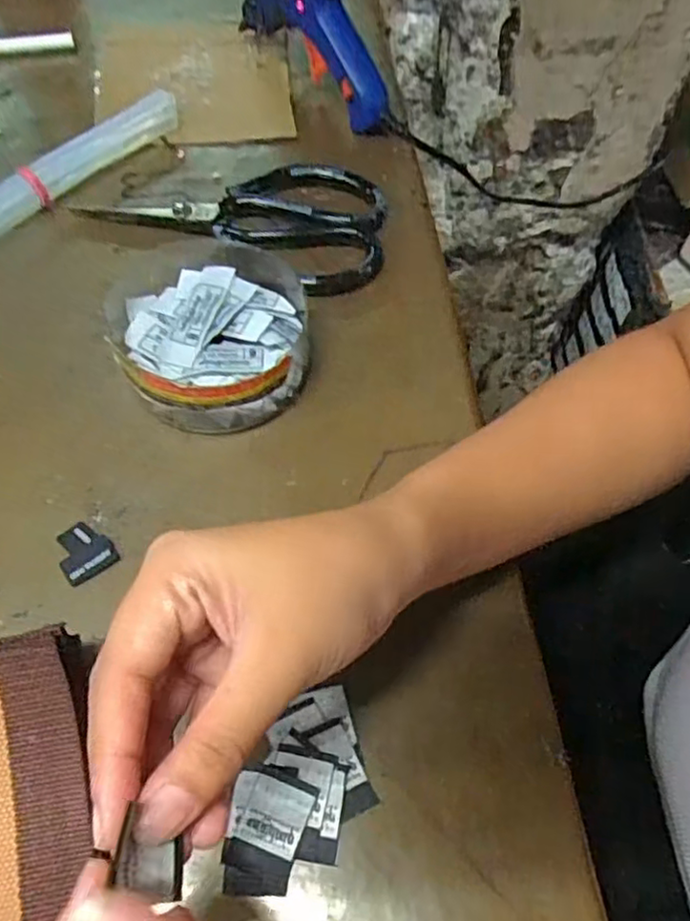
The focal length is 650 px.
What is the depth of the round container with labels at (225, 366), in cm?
33.7
